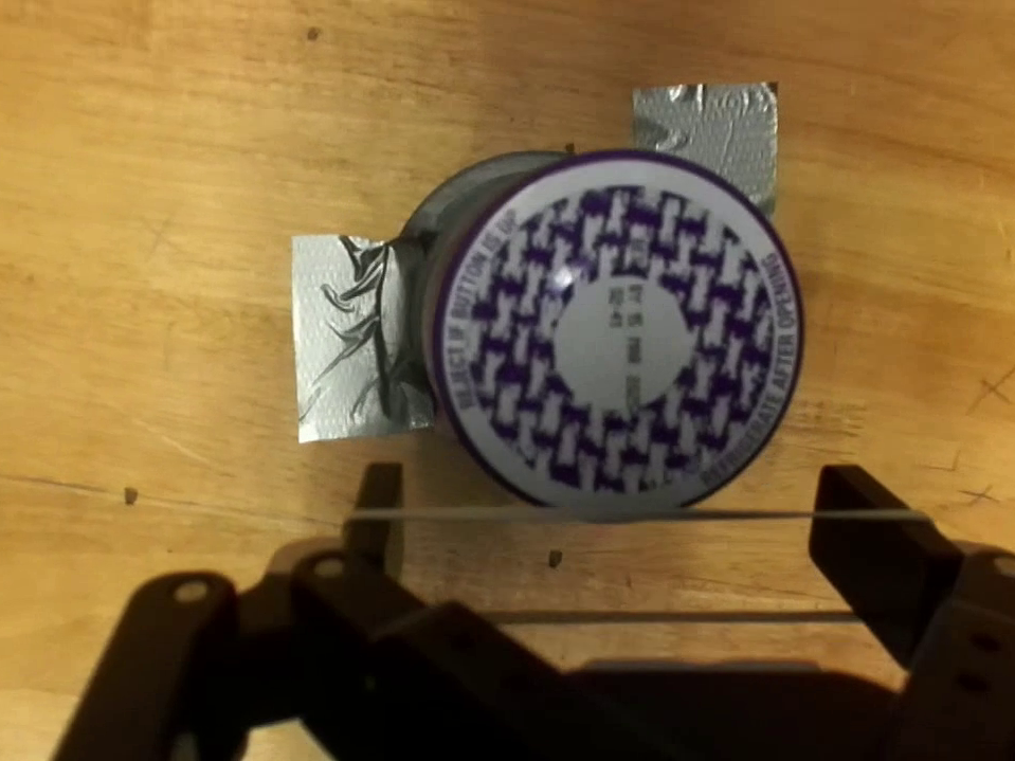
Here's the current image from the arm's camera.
**Question:** Determine whether the silver-grey tape @ (363, 397) is wider than 2.2 cm. (Y/N)
**Answer:** Y.

**Question:** What is the real-world size of the silver-grey tape @ (363, 397) at its longest?
**Answer:** 6.8 cm.

**Question:** Could you estimate how far the silver-grey tape @ (363, 397) is from the camera?
**Answer:** 27.1 cm.

